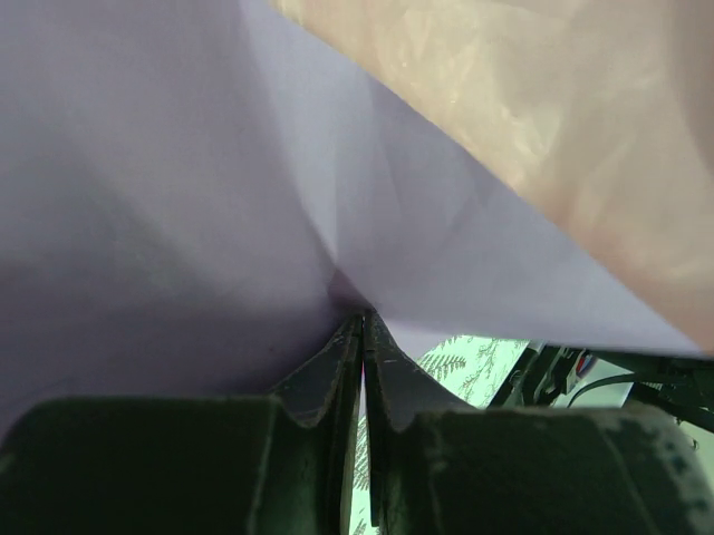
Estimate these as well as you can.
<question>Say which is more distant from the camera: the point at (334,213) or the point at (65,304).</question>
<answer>The point at (334,213)</answer>
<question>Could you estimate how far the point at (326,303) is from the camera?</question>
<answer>Approx. 135 mm</answer>
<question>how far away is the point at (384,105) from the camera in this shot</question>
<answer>Approx. 125 mm</answer>
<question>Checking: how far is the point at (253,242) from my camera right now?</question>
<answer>Approx. 109 mm</answer>
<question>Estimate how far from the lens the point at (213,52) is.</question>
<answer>Approx. 88 mm</answer>
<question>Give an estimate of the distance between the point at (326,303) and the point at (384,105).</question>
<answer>Approx. 61 mm</answer>
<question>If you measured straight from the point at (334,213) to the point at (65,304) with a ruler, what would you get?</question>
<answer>Approx. 69 mm</answer>
